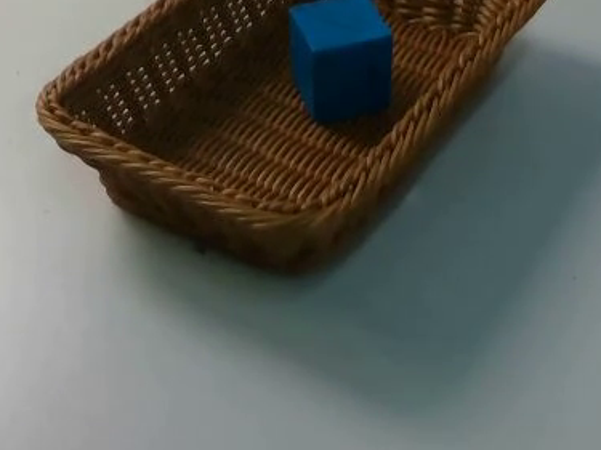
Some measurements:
<question>Depth reading at the basket seen at (196, 186)?
[a] 48 cm [b] 14 cm [c] 7 cm [d] 25 cm</question>
<answer>[a] 48 cm</answer>
<question>Depth reading at the cube seen at (340, 53)?
[a] 79 cm [b] 56 cm</question>
<answer>[b] 56 cm</answer>
<question>Depth reading at the point at (322, 167)?
[a] 40 cm [b] 56 cm [c] 28 cm [d] 20 cm</question>
<answer>[b] 56 cm</answer>
<question>Depth reading at the point at (244, 409)?
[a] 46 cm [b] 94 cm</question>
<answer>[a] 46 cm</answer>
<question>Depth reading at the point at (369, 373)?
[a] 47 cm [b] 88 cm</question>
<answer>[a] 47 cm</answer>
<question>Depth reading at the point at (435, 40)?
[a] 24 cm [b] 66 cm [c] 40 cm</question>
<answer>[b] 66 cm</answer>
